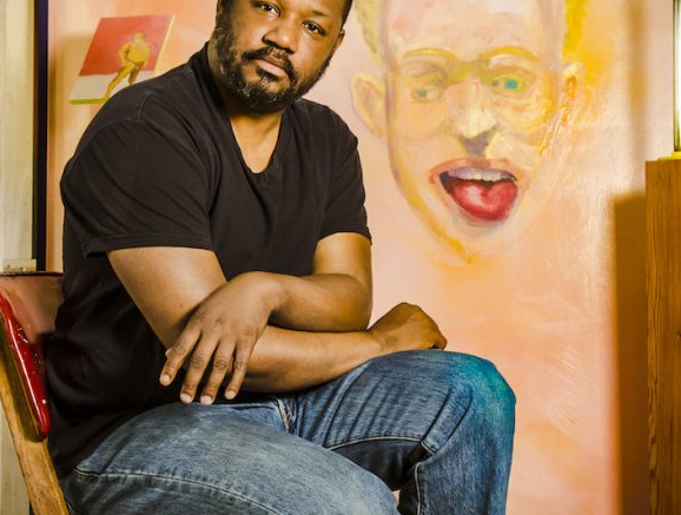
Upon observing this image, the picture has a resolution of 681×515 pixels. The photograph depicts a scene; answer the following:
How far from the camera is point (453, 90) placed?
207 cm

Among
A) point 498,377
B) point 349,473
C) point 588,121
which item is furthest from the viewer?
point 588,121

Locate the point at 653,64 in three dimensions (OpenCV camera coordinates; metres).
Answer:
(0.58, -0.36, 2.05)

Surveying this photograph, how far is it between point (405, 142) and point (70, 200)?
90cm

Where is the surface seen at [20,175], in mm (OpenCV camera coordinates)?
(-644, -166, 2204)

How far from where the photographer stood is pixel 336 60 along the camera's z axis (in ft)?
6.87

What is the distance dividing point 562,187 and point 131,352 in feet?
3.40

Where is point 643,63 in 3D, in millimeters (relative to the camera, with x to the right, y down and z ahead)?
(563, -361, 2047)

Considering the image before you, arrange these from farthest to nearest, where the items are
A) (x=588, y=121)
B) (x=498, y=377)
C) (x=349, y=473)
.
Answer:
(x=588, y=121)
(x=498, y=377)
(x=349, y=473)

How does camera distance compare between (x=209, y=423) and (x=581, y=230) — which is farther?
(x=581, y=230)

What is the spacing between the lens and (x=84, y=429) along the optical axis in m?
1.28

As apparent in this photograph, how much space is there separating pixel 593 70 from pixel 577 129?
0.11m

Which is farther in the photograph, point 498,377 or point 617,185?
point 617,185

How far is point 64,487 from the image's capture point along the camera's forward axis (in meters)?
1.26

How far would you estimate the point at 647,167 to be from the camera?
1884 millimetres

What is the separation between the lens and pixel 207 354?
1189 millimetres

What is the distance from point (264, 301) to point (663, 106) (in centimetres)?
109

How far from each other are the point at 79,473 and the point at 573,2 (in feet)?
4.33

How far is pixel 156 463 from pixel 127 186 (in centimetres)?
32

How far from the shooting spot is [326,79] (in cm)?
210

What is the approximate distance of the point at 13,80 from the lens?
2209 mm

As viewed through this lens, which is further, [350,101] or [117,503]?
[350,101]

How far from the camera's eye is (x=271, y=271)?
145 centimetres
